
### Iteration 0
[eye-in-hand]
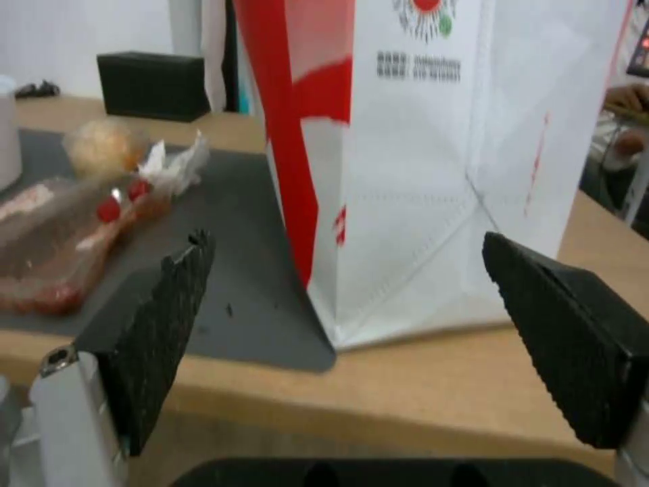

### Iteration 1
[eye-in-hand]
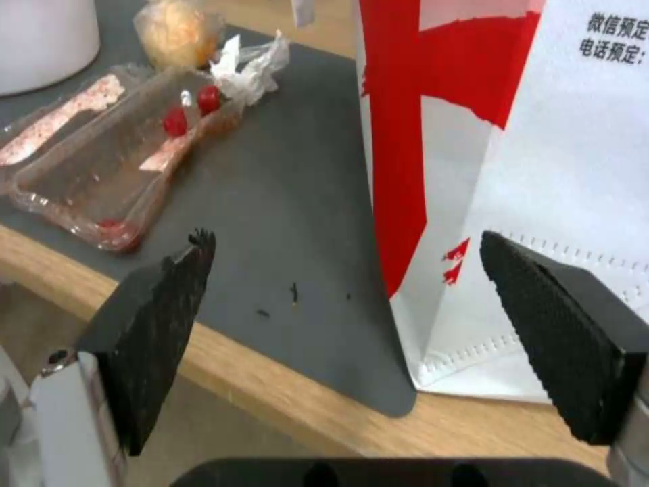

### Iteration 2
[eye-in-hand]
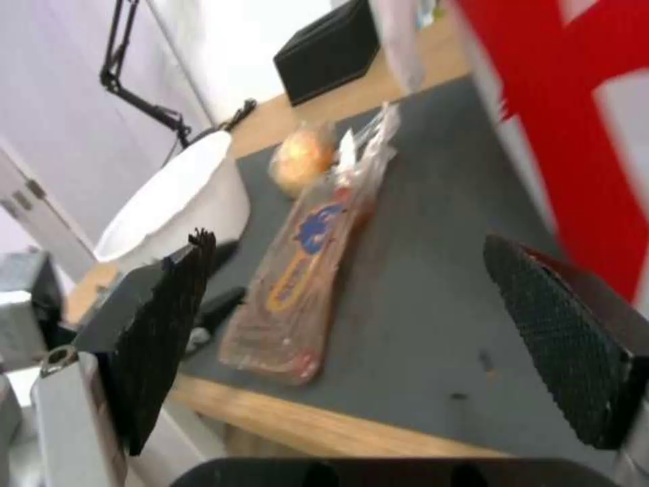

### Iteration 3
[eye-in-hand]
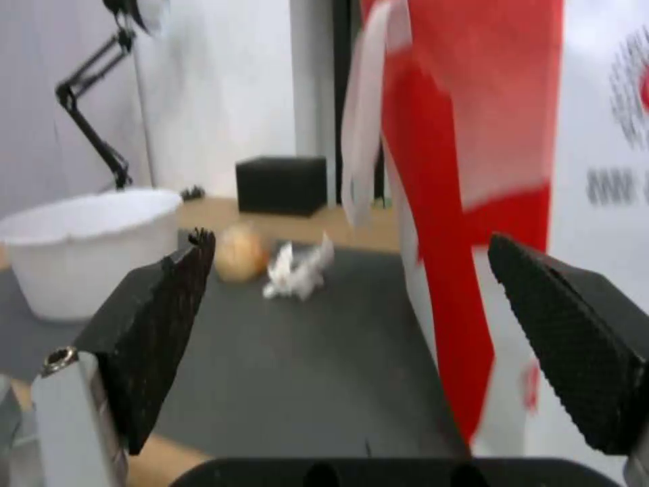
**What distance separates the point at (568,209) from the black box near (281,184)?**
My estimate is 65.0 centimeters.

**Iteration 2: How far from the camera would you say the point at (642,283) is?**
It's 14.0 centimeters away.

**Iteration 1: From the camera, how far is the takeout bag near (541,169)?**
Depth: 13.1 centimeters.

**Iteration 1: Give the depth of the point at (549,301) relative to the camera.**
That's 8.8 centimeters.

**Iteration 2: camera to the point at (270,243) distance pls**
42.7 centimeters from the camera.

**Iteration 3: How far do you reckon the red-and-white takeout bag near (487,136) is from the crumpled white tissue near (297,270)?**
29.5 centimeters

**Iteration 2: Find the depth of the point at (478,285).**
The depth is 24.9 centimeters.

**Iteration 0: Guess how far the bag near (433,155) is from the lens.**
Approximately 21.8 centimeters.

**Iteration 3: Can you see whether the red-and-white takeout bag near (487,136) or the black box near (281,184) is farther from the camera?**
The black box lies farther out.

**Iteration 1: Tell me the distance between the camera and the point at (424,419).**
19.6 centimeters, roughly.

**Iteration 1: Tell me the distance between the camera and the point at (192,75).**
It's roughly 36.4 centimeters from the lens.

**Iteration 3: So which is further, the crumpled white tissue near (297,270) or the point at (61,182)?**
The point at (61,182), it's more distant.

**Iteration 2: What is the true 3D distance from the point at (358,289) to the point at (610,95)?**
21.5 centimeters

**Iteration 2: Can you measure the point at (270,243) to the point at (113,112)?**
That's roughly 81.6 centimeters.

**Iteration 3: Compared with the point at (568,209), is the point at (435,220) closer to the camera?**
Nope

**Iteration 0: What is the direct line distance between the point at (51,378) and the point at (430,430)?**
21.7 centimeters or so.

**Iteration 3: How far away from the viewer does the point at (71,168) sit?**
100.5 centimeters, roughly.

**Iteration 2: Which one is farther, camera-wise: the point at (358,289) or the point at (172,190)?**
The point at (172,190), I'd say.

